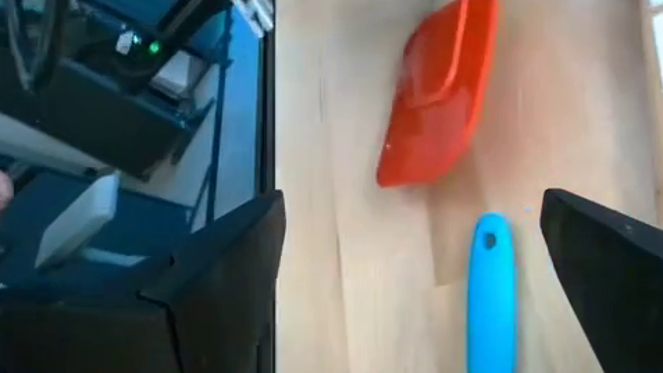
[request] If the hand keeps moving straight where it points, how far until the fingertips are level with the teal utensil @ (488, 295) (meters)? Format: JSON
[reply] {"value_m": 0.029}
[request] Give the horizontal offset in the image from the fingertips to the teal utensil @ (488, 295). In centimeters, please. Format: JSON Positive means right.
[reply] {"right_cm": 2.8}
